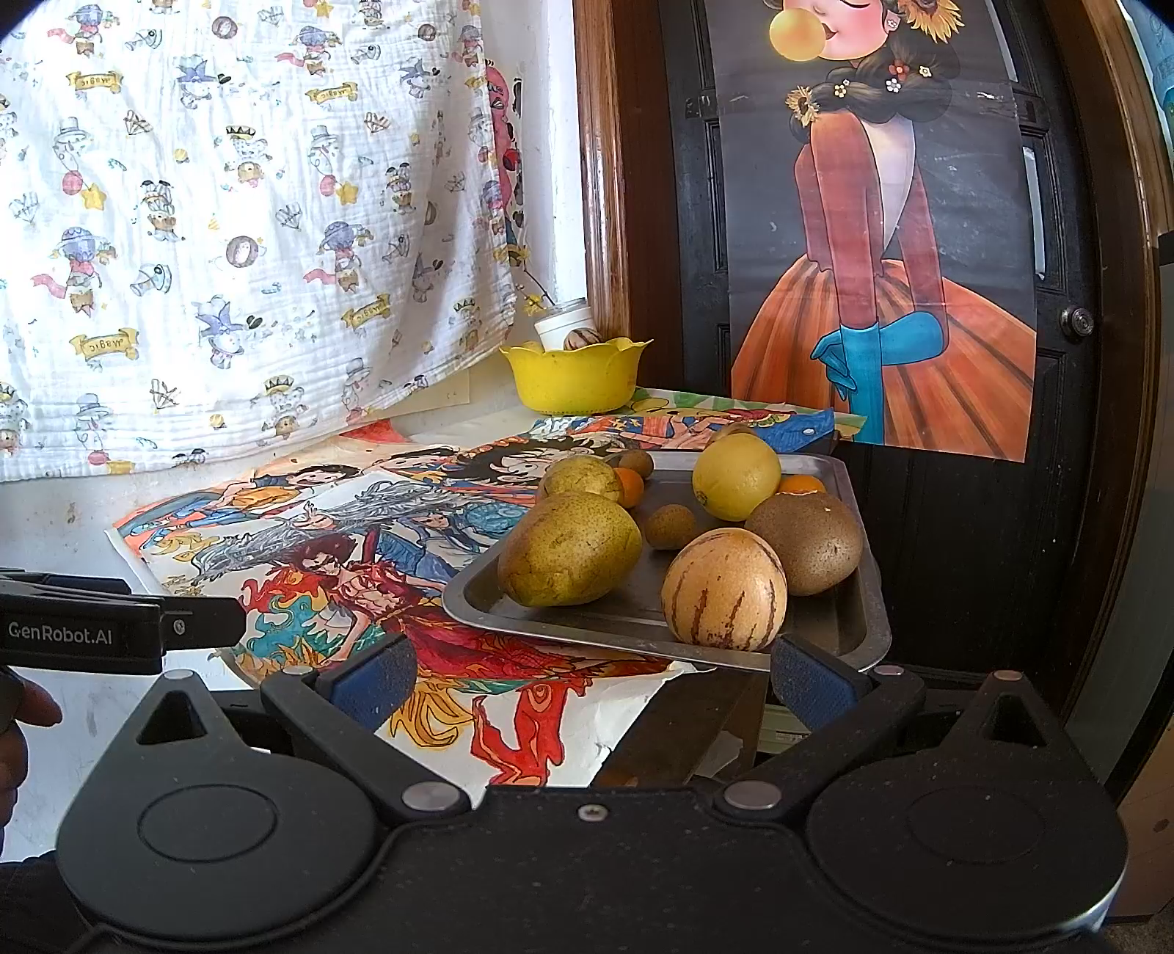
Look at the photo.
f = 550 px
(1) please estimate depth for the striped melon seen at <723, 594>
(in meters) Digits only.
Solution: 0.202
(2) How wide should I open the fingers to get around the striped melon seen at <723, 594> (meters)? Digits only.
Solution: 0.050
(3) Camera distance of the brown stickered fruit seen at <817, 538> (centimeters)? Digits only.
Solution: 23.4
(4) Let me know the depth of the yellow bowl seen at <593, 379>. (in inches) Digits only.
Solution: 28.1
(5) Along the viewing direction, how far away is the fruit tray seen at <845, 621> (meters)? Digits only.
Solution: 0.225
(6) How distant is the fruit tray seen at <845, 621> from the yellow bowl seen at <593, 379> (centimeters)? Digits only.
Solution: 54.6
